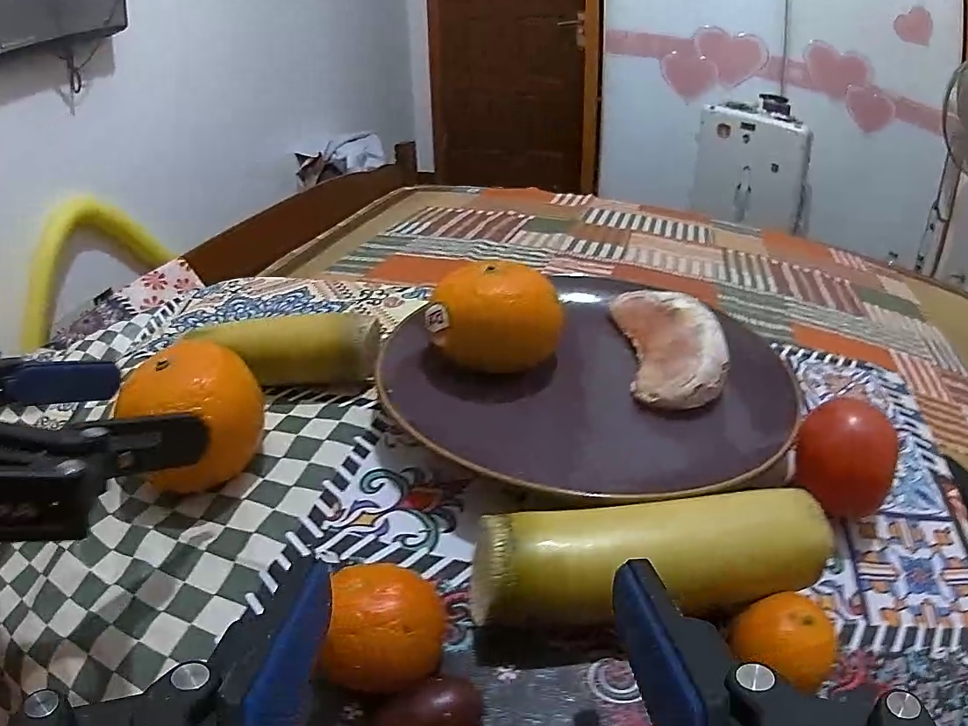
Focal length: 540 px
**If the camera's near clipping plane were pushed steadily outward, which of the large orange at (495, 313) or the tangerine at (384, 642) would get clipped first?**
the tangerine

**First claim: the large orange at (495, 313) is not nearer the camera than the tangerine at (384, 642). Second claim: the tangerine at (384, 642) is not nearer the camera than the large orange at (495, 313). Which is mistaken, the first claim or the second claim?**
the second claim

